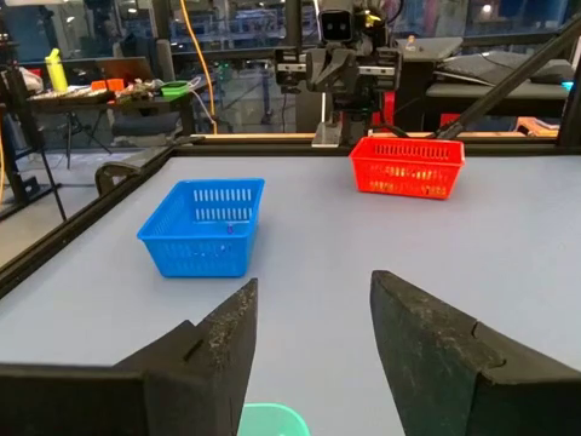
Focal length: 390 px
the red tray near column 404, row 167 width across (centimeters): 13.8
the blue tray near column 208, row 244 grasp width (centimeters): 11.7
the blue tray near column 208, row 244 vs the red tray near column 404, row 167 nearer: blue tray
